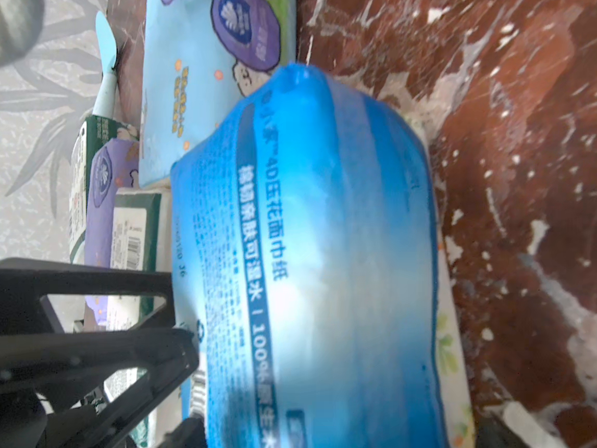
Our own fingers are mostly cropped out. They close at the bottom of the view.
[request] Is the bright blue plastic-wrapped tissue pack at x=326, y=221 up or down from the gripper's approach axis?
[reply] up
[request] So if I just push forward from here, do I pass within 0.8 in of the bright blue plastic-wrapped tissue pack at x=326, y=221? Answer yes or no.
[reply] no
